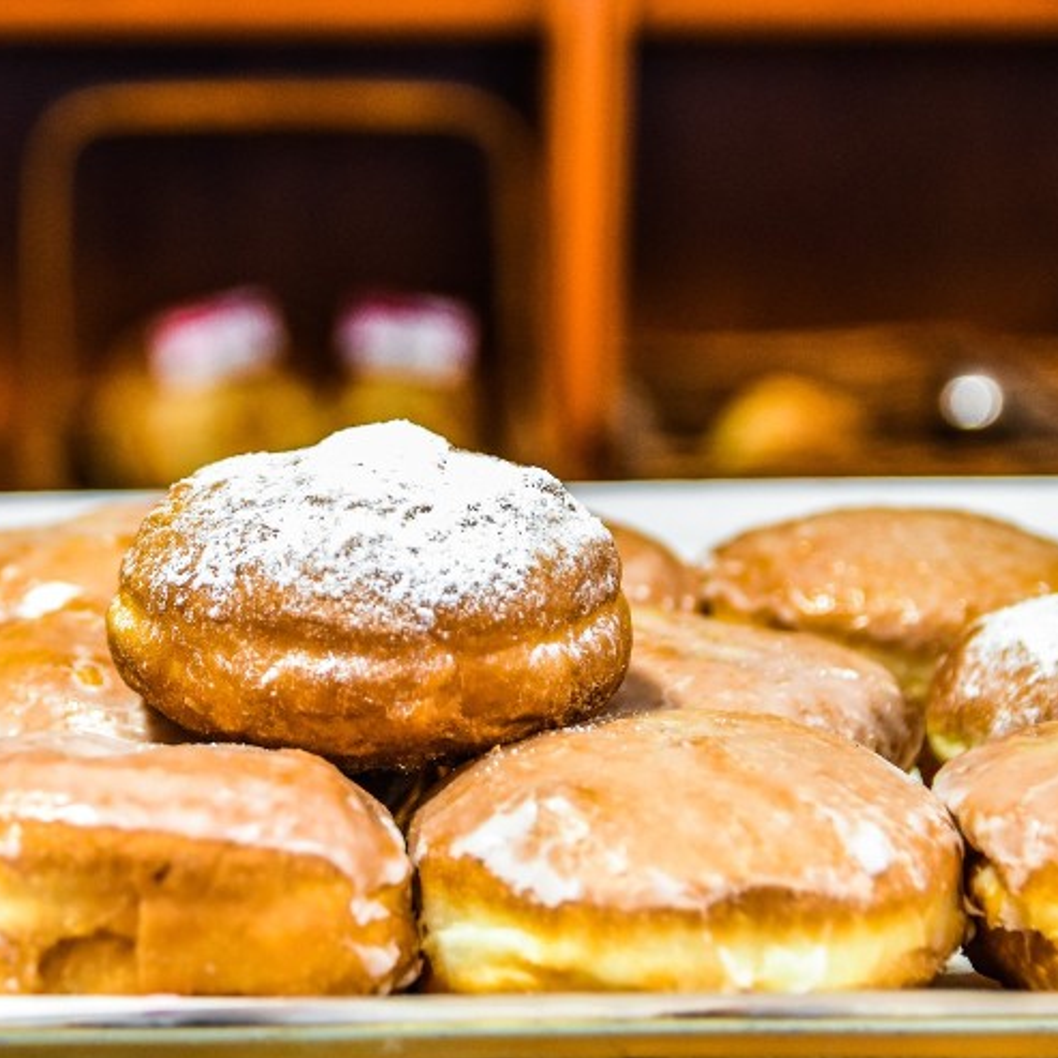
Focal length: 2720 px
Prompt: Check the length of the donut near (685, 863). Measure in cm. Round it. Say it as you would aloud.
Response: nine centimetres

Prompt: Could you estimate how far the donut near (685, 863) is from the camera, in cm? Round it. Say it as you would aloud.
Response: forty-six centimetres

